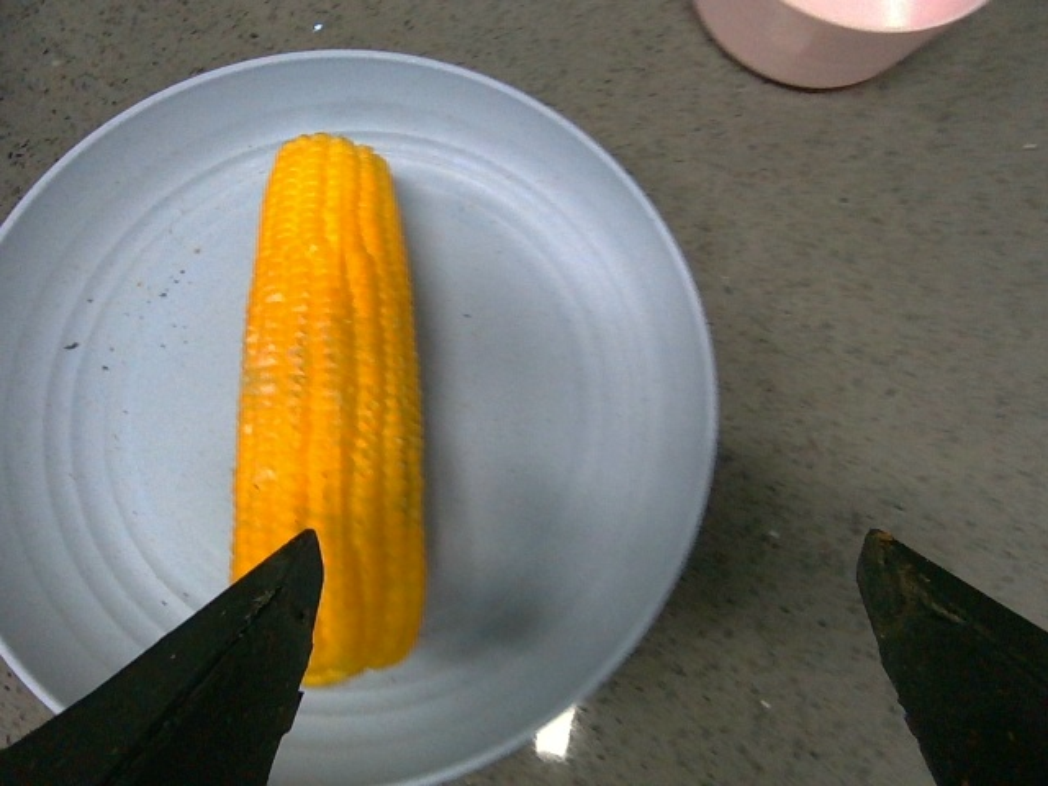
Operator: Exceeds 2.2cm in width: the corn at 329,433?
A: Yes
B: No
Robot: A
Operator: I'm curious how long the corn at 329,433 is.
A: 11cm
B: 15cm
Robot: B
Operator: Say the depth of the corn at 329,433.
A: 16cm
B: 23cm
Robot: A
